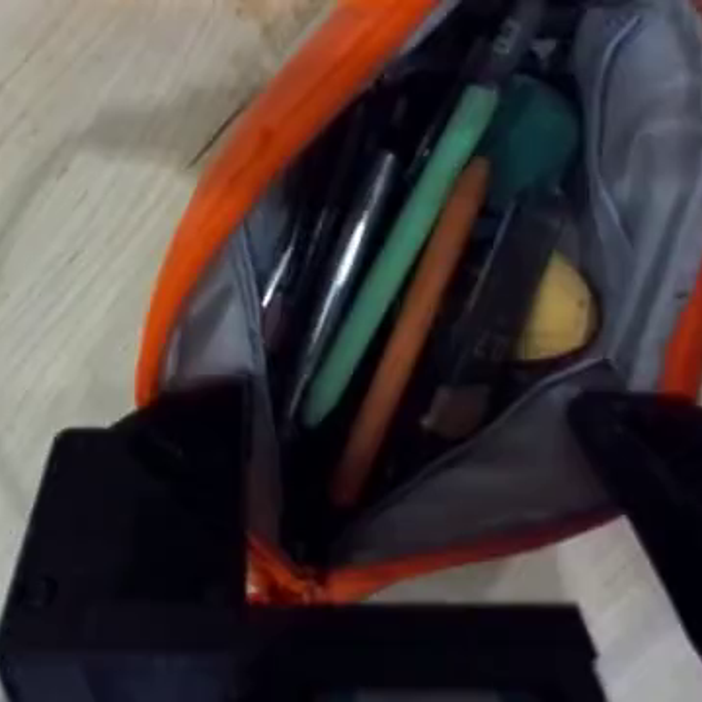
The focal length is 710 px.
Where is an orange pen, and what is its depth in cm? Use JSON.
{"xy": [416, 322], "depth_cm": 21.6}
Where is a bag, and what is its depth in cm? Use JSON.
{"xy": [223, 217], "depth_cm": 17.4}
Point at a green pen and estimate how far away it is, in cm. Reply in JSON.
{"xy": [406, 242], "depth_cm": 21.0}
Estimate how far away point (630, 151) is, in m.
0.19
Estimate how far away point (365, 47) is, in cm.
17.4
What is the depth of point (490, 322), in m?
0.22
